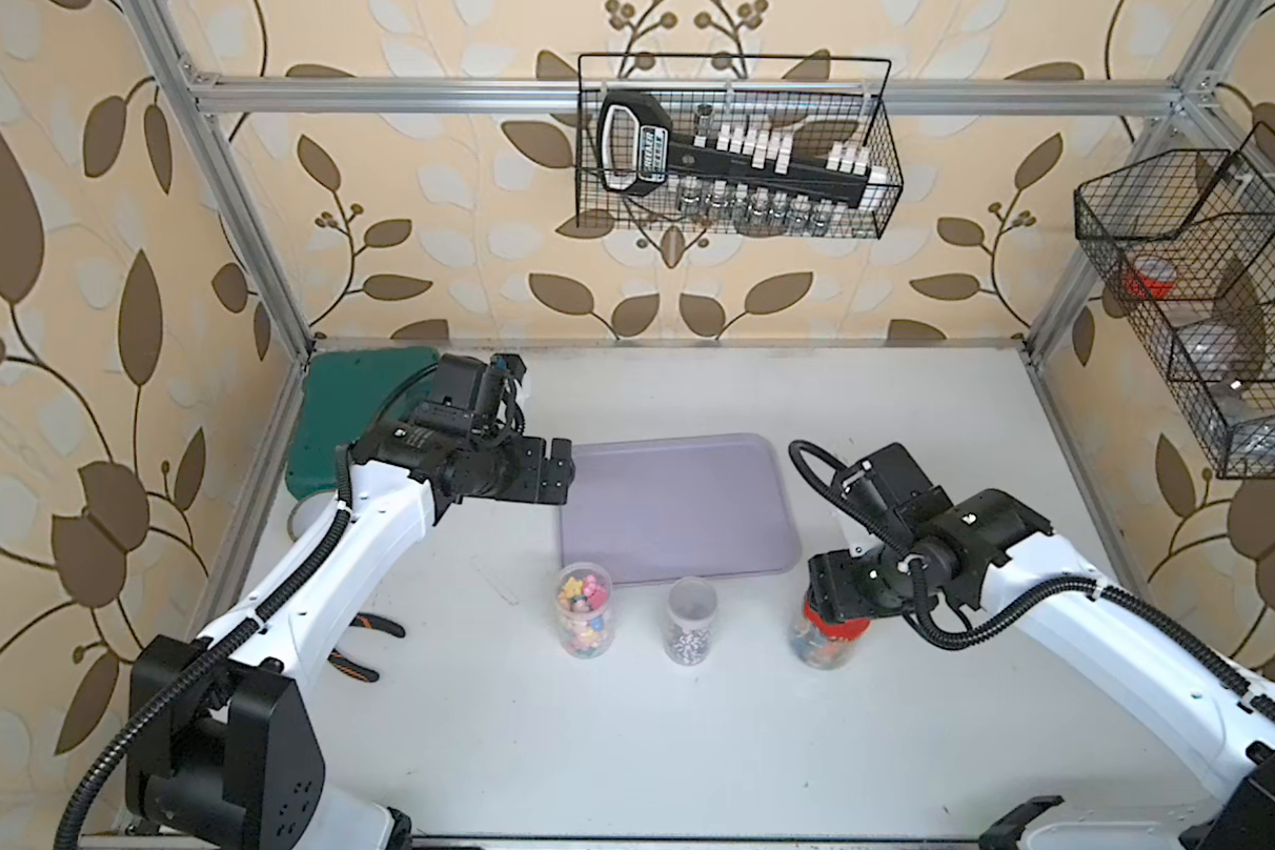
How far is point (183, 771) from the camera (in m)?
0.448
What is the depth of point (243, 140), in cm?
99.7
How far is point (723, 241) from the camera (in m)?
1.130
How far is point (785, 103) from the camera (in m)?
0.923
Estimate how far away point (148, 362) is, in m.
0.899
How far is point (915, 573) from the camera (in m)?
0.570
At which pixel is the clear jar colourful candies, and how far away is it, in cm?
(584, 590), 86.6 cm
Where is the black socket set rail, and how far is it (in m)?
(727, 175), 0.873 m
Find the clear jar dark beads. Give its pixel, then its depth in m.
(690, 608), 0.865 m
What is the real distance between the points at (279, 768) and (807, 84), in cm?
86.4
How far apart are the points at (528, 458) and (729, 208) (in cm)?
39.0
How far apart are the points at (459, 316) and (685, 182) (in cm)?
47.8
